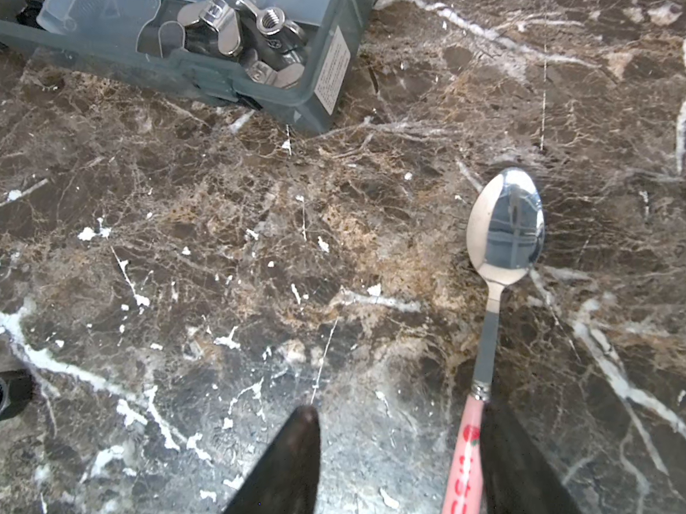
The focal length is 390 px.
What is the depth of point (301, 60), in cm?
22.5
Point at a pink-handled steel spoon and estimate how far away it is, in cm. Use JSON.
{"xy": [503, 225], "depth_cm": 17.3}
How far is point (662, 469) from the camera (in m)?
0.162
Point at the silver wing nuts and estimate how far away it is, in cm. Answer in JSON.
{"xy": [237, 33], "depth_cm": 22.8}
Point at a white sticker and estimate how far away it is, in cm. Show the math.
Position in the image: (336, 69)
Edges: (322, 104), (344, 38)
Apparent size = sqrt((344 - 322)^2 + (104 - 38)^2) = 70 px
Real size ≈ 3.5 cm
Depth = focal length * real size / apparent size = 390 * 3.5 / 70 = 19.5 cm
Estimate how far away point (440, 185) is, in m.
0.205
